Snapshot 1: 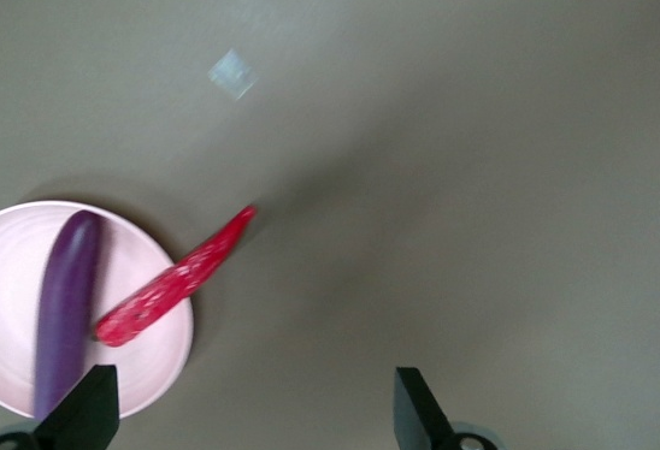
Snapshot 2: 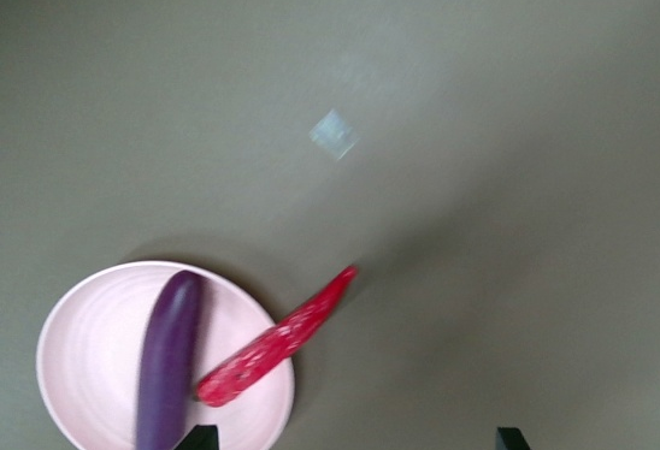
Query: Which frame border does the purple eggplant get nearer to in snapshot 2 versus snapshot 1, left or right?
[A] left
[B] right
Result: [B] right
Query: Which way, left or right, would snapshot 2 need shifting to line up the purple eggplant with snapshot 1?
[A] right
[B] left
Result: [B] left
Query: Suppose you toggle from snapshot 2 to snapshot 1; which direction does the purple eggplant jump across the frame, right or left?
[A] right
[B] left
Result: [B] left
